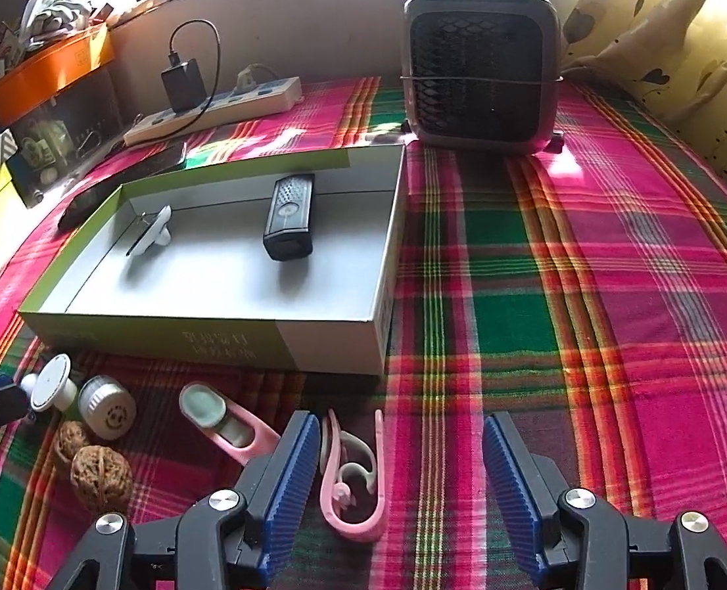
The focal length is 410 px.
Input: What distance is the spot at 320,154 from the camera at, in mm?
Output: about 255 mm
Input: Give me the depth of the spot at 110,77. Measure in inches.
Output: about 21.5 in
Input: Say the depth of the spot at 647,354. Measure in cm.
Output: about 15.3 cm
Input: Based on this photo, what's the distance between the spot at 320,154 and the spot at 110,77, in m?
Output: about 0.602 m
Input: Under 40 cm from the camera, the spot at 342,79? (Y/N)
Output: N
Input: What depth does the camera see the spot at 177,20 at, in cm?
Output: about 50.4 cm
